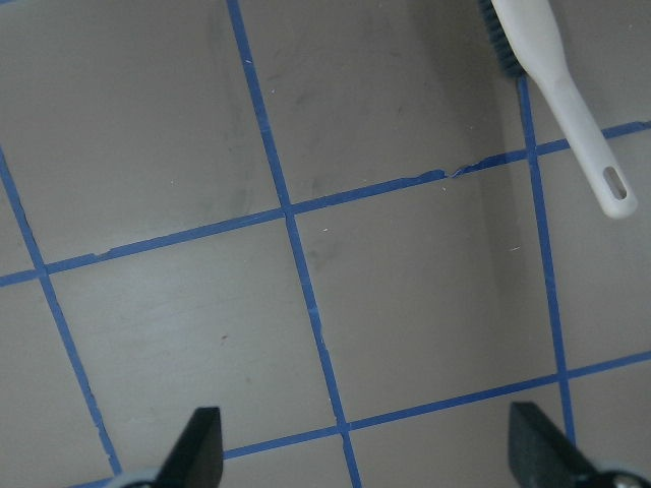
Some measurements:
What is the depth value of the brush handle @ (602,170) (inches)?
14.6 in
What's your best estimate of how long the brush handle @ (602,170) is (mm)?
124 mm
